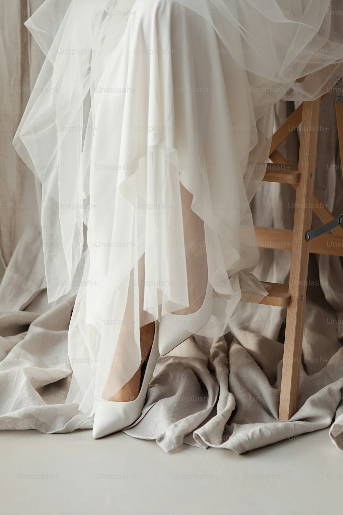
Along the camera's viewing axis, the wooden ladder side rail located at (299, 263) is 1.34 m out.
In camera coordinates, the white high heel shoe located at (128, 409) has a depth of 1.27 m.
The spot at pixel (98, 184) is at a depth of 1.26 m.
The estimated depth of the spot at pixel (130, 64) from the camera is 1.18 m.
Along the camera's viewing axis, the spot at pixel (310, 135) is 1.35 m out.
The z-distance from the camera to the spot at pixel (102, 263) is 1.27 m.
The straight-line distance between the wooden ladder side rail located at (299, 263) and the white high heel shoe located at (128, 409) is 0.40 m.
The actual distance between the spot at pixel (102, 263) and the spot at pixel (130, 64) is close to 0.34 m.
